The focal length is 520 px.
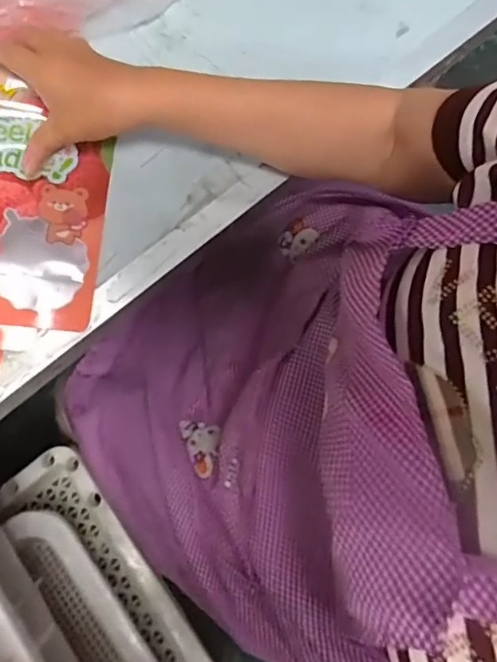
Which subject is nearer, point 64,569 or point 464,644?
point 464,644

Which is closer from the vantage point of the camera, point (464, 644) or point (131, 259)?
point (464, 644)

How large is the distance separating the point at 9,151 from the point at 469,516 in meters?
0.381

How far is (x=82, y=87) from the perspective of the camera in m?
0.348

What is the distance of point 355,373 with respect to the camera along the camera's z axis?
0.966 feet

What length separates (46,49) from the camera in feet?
1.140

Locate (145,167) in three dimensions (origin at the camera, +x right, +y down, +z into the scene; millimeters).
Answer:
(-89, -144, 419)

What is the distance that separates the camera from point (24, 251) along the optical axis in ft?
1.258

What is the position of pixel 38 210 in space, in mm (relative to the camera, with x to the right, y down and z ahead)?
(-169, -99, 391)

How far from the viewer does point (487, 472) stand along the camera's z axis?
0.237m

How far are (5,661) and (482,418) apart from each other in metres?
0.309

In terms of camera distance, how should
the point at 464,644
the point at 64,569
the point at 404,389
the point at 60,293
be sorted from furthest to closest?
the point at 64,569 > the point at 60,293 > the point at 404,389 > the point at 464,644

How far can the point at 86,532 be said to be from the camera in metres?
0.609

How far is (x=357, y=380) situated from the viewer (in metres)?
0.291

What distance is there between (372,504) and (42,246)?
0.283m

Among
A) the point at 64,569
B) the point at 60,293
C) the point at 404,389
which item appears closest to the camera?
the point at 404,389

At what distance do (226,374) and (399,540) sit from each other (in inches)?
10.10

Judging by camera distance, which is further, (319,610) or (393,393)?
(319,610)

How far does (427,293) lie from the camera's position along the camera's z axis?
268 millimetres

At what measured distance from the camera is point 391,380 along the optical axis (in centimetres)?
27.0

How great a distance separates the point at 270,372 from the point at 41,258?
197 millimetres

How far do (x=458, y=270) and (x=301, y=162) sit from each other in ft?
0.586

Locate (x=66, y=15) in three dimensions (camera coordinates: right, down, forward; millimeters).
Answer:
(-154, -268, 375)
